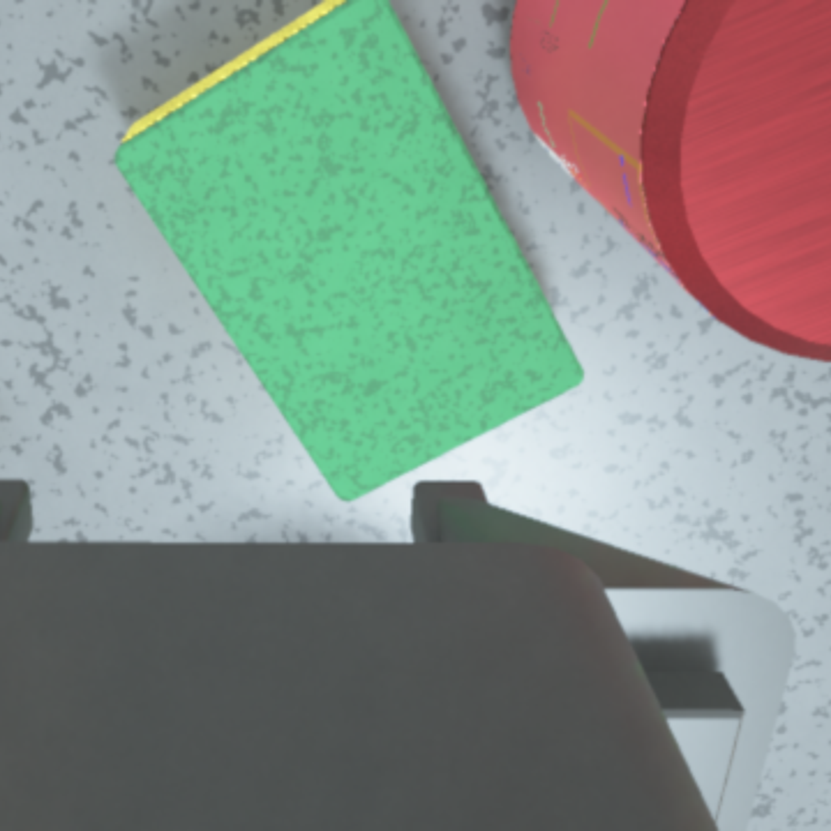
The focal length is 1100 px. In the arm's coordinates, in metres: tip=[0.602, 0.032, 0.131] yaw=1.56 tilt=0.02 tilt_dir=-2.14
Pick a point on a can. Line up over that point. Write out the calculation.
Can: at (788, 158)
Where the gripper would land: (248, 243)
Offset right in the image: about 0.078 m
Offset up in the image: about 0.038 m
Image right, in the arm's axes = (cos(yaw), sin(yaw)) = (cos(1.56), sin(1.56)) = (0.011, 1.000)
Image up, in the arm's axes = (-sin(yaw), cos(yaw)) = (-1.000, 0.011)
Move = offset right * image right + offset up * image up = 0.078 * (0.011, 1.000) + 0.038 * (-1.000, 0.011) = (-0.037, 0.078) m
Goal = tip + move = (0.602, 0.032) + (-0.037, 0.078) = (0.565, 0.110) m
Length of the move = sqrt((-0.037)^2 + 0.078^2) = 0.086 m
Lined up before moving (within 0.02 m)? 0.086 >= 0.02, so no
